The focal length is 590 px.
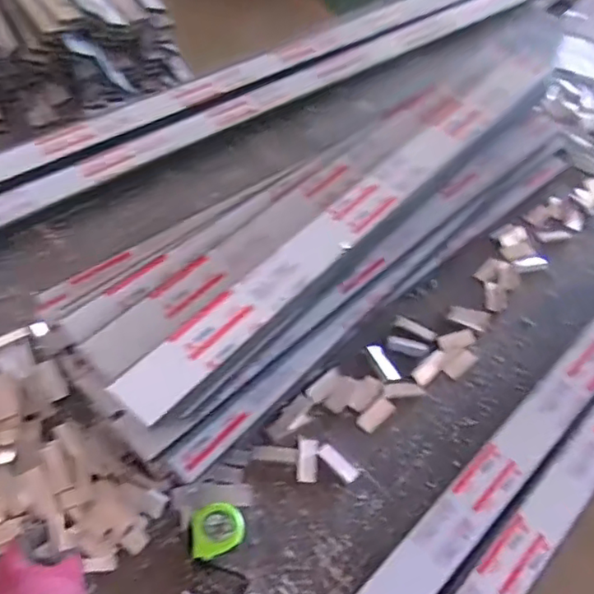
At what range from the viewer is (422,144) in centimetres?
101.5

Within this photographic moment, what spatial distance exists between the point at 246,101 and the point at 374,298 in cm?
63.5

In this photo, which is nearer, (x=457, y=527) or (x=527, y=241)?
(x=457, y=527)

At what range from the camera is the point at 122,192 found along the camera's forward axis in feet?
3.894

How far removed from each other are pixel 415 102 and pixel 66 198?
695 millimetres

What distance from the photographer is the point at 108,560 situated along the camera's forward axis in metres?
0.759

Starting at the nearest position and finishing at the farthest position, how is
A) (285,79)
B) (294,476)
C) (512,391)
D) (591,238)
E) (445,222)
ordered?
(294,476) < (512,391) < (445,222) < (591,238) < (285,79)

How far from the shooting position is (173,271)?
85.9cm

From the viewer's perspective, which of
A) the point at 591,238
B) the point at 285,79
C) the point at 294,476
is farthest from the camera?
the point at 285,79

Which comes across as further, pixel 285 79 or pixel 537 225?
pixel 285 79

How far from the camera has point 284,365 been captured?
86.2cm

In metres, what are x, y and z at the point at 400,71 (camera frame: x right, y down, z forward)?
(0.246, -0.538, 1.409)

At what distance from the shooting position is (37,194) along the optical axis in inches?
43.39

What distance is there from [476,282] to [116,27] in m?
1.614

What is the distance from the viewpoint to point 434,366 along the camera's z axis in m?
1.004

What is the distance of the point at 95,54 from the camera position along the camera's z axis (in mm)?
1968

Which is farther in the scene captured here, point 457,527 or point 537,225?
point 537,225

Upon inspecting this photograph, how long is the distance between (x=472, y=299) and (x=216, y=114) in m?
0.692

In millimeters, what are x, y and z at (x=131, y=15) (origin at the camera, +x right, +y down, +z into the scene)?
(-580, -986, 2068)

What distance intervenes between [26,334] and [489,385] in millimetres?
764

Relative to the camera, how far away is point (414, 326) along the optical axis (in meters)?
1.032

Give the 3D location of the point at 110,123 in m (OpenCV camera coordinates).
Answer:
(-0.406, -0.377, 1.287)

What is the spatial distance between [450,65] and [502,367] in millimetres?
704
